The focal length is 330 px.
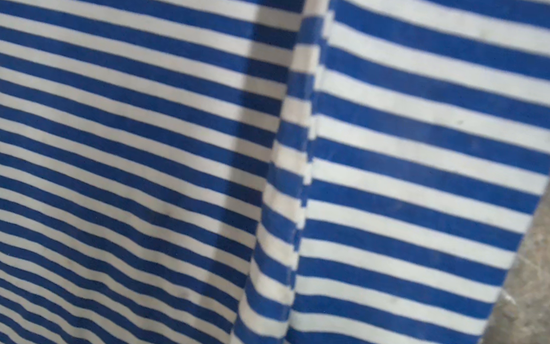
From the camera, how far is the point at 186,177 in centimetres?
11.0

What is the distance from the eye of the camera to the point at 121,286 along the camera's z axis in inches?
4.96

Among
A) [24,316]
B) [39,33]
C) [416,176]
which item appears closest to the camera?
[416,176]

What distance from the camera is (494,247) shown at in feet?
0.31

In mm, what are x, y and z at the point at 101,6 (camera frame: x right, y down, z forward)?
(-55, -48, 104)

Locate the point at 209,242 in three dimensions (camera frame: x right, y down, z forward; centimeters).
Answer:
(-2.3, 2.3, 11.3)

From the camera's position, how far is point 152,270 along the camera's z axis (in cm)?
12.1

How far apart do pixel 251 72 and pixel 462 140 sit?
57 millimetres

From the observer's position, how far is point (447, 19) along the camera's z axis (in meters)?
0.08

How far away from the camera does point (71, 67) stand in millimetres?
111

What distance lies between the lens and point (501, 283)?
0.10m

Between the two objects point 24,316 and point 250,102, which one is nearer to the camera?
point 250,102

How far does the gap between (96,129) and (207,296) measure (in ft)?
0.23

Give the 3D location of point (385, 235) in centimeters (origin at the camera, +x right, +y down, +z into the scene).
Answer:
(3.0, 1.7, 9.5)

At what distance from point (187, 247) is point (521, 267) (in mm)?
102

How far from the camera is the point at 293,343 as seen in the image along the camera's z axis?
10.1cm

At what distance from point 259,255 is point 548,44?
82mm

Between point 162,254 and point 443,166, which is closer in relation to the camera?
point 443,166

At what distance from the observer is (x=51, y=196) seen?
0.407ft

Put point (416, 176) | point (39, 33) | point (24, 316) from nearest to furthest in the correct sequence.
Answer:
point (416, 176), point (39, 33), point (24, 316)

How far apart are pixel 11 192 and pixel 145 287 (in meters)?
0.07

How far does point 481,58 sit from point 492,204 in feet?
0.12
